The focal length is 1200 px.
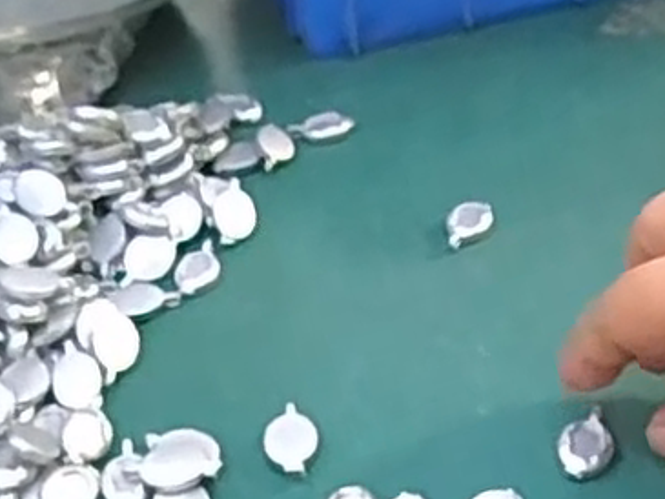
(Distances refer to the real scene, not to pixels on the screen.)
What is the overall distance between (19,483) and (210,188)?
0.421 ft

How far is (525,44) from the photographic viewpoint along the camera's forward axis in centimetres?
46.5

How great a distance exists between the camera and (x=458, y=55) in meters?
0.464

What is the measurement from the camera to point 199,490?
12.05 inches

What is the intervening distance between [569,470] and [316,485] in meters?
0.065

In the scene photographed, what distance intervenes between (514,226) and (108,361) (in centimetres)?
13.5

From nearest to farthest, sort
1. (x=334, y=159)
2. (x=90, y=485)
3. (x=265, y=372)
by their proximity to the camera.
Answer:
(x=90, y=485)
(x=265, y=372)
(x=334, y=159)

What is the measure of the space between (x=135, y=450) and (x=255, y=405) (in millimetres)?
36

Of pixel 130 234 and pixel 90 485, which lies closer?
pixel 90 485

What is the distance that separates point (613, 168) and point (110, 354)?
17.8cm

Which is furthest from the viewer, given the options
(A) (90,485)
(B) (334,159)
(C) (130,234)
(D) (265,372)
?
(B) (334,159)

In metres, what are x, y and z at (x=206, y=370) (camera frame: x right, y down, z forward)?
(-0.036, 0.035, 0.344)

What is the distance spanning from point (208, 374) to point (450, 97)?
15.8 centimetres

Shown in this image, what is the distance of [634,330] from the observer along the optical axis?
0.892 feet

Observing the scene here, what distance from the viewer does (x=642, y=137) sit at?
0.415 metres

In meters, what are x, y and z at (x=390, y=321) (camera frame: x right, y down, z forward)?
(0.017, 0.022, 0.357)

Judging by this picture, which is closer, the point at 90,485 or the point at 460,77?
the point at 90,485

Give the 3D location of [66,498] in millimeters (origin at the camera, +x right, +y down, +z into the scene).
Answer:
(-69, 64, 306)

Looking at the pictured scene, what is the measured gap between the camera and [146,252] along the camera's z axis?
1.235 ft

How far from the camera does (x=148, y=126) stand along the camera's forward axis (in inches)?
15.79

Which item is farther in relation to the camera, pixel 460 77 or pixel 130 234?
pixel 460 77

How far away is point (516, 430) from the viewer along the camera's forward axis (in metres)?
0.316

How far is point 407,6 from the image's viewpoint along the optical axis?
462 millimetres
